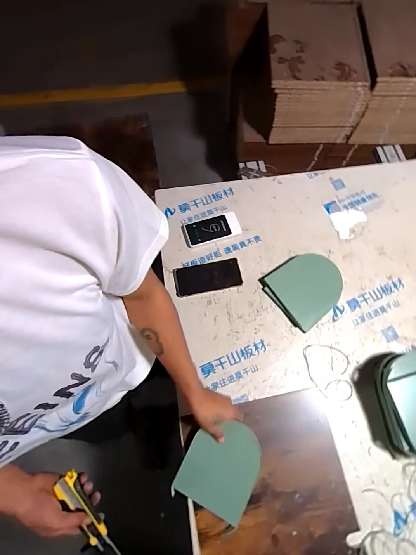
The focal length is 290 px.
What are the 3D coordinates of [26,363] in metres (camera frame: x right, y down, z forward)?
(-0.140, 0.066, 0.223)

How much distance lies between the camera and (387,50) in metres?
1.167

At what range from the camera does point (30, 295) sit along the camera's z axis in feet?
0.676

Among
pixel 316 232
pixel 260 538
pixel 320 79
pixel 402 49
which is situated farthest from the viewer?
pixel 402 49

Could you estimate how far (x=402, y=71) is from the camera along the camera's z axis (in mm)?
1023

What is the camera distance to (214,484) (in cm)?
57.8

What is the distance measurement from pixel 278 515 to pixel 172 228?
68.5 cm

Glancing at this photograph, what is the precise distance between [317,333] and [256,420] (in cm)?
24.8

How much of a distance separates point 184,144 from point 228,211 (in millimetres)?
1147

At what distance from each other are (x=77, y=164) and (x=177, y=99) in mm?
1942

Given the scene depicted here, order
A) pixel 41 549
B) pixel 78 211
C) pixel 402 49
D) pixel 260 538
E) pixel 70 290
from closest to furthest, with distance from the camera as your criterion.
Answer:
pixel 78 211 → pixel 70 290 → pixel 260 538 → pixel 402 49 → pixel 41 549

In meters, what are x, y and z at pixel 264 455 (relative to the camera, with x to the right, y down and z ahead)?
(0.119, 0.374, 0.609)

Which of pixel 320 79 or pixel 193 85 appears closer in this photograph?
pixel 320 79

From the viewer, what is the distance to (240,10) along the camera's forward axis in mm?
1163

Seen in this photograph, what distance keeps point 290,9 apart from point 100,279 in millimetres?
1416

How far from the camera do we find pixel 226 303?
721mm

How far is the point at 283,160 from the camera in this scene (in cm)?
138.8

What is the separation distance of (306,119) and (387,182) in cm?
49.9

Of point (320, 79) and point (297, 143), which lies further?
point (297, 143)

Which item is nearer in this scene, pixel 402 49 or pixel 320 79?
pixel 320 79

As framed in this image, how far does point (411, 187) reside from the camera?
2.754ft

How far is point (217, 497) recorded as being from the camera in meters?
0.571

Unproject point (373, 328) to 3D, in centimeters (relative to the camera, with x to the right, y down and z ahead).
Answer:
(40.6, 12.6, 71.1)
